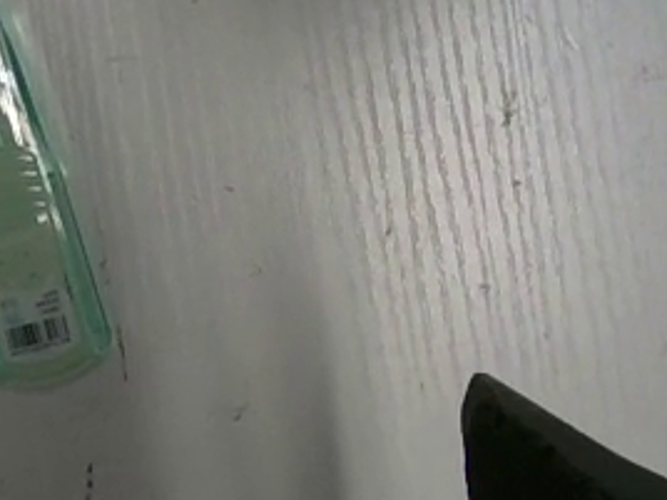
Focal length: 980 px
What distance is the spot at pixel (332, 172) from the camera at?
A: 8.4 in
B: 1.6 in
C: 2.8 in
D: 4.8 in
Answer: A
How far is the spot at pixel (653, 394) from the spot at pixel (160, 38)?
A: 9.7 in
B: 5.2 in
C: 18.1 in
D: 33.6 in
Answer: B
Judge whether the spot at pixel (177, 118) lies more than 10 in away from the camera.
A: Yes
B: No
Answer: B
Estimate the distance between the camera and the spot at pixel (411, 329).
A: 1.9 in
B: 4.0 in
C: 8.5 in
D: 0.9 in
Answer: C
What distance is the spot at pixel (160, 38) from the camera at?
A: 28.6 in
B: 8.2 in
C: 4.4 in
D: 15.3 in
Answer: B
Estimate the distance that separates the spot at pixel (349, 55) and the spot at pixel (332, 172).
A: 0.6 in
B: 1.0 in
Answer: B
